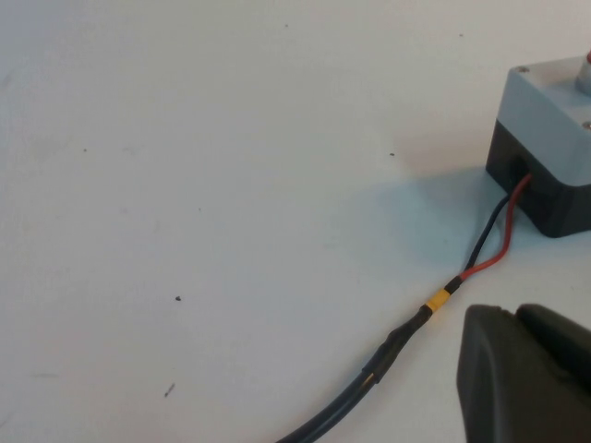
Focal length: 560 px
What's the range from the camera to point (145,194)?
~36.1cm.

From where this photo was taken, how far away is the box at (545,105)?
~28.3cm.

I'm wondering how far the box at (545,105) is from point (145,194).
~23.8cm.

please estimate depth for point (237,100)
~44.1cm.

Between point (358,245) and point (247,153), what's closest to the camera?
Point (358,245).

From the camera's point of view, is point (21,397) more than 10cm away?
Yep.

